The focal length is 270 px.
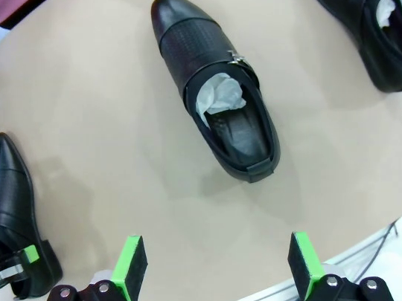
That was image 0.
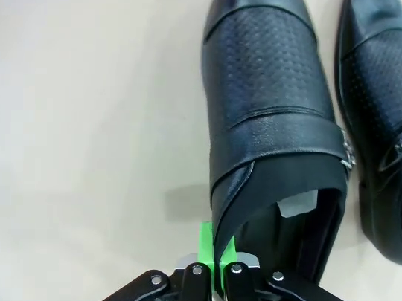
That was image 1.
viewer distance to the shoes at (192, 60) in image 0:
28 cm
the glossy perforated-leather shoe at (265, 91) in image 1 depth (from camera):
12 cm
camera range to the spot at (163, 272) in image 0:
36 cm
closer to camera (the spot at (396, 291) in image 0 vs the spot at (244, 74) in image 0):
The spot at (244, 74) in image 0
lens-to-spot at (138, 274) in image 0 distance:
12 cm
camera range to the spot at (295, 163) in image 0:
34 cm
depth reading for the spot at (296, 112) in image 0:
34 cm
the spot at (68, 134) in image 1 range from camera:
22 cm
